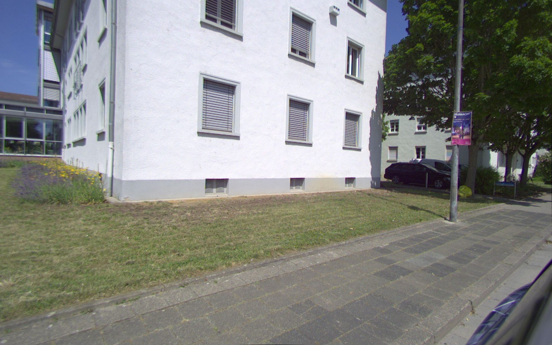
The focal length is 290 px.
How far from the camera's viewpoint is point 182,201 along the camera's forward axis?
23.8 feet

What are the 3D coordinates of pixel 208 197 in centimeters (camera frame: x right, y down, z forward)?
(-184, 78, 824)

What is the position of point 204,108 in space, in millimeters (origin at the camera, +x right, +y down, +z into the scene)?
(-1979, -1688, 8287)

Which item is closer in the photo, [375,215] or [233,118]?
[375,215]

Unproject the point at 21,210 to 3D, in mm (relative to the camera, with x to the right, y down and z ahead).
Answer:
(-5100, 805, 5817)

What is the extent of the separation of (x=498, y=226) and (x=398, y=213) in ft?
7.36

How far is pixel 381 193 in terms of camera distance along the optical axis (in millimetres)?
11851

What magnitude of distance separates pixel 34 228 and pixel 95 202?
1839 mm

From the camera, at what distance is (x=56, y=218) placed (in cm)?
525

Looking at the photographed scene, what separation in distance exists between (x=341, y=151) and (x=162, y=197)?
7738mm

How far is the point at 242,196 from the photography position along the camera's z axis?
858 centimetres

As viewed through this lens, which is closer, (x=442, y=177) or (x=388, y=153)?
(x=442, y=177)

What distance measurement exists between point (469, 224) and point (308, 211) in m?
4.10

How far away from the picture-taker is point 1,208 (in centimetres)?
601

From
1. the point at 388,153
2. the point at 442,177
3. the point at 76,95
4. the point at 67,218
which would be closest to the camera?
the point at 67,218

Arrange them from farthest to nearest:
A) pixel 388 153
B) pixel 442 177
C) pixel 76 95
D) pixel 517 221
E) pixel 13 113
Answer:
1. pixel 388 153
2. pixel 13 113
3. pixel 442 177
4. pixel 76 95
5. pixel 517 221

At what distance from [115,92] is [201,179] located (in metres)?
3.16

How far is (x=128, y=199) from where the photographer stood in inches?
275

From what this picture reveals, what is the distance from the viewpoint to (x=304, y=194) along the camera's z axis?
10.1 m

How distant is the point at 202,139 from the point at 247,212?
9.15 feet

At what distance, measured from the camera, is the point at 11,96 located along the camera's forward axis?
212 feet

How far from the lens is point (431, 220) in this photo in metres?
7.15
